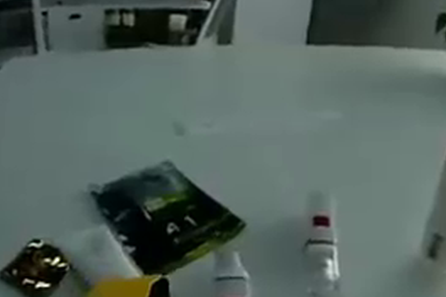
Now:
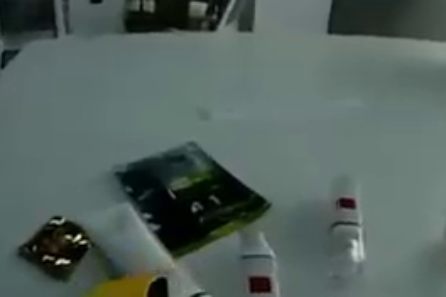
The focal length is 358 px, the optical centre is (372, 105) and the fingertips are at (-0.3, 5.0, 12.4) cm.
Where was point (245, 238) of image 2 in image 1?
[220, 259]
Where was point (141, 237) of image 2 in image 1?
[117, 259]
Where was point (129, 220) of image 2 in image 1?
[105, 242]
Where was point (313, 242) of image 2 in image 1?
[289, 260]
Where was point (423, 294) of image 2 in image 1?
out of view
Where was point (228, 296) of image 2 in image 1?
out of view
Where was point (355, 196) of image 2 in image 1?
[330, 213]
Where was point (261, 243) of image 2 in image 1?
[235, 264]
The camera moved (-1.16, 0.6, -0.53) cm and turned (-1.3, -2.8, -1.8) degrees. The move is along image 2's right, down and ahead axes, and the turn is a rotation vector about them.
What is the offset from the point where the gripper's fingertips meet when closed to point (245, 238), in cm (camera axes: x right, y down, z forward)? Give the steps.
In image 1: (220, 259)
Lens distortion: too large to triangulate
Depth by eye ≈ 26.7 cm
Right of the camera ≈ -10.4 cm
Down from the camera ≈ 11.0 cm
From the fingertips = (right, down, depth) − fingertips = (-10.4, 11.0, 26.7) − (-0.3, 5.0, 12.4) = (-10.1, 6.0, 14.3) cm
If I closed now, would that point be between the fingertips? no
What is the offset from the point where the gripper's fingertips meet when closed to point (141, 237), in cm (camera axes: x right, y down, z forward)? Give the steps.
In image 1: (117, 259)
Lens distortion: too large to triangulate
Depth by eye ≈ 23.4 cm
Right of the camera ≈ -19.0 cm
Down from the camera ≈ 10.8 cm
From the fingertips = (right, down, depth) − fingertips = (-19.0, 10.8, 23.4) − (-0.3, 5.0, 12.4) = (-18.7, 5.8, 11.0) cm
If I closed now, would that point be between the fingertips? no
